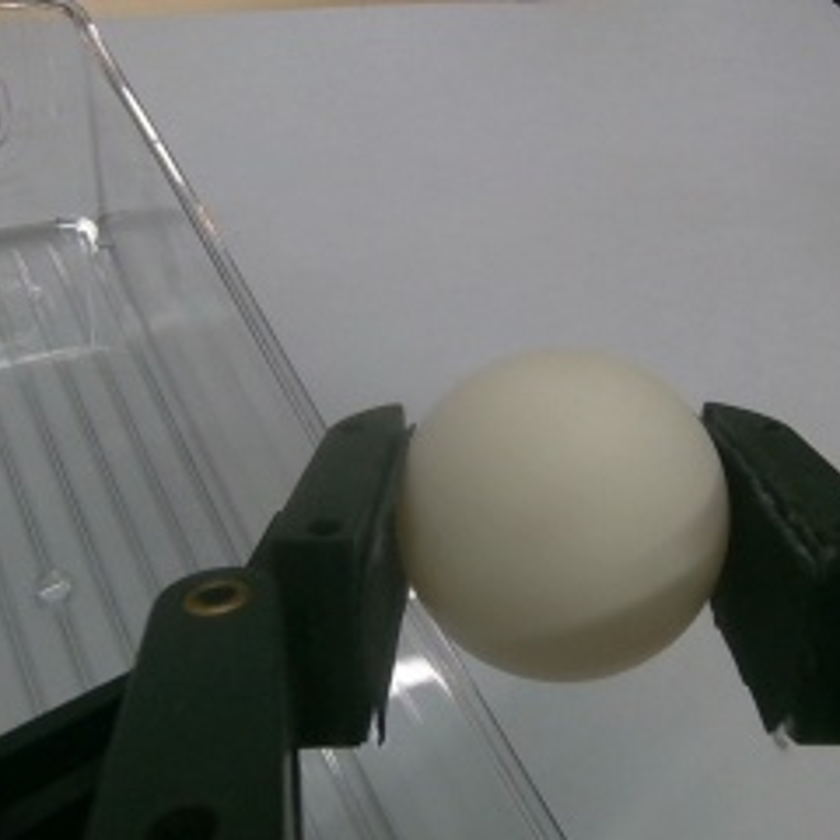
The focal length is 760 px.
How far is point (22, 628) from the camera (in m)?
0.174
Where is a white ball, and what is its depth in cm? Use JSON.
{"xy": [565, 484], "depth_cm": 7.1}
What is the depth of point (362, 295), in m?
0.264
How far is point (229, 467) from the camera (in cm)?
21.2
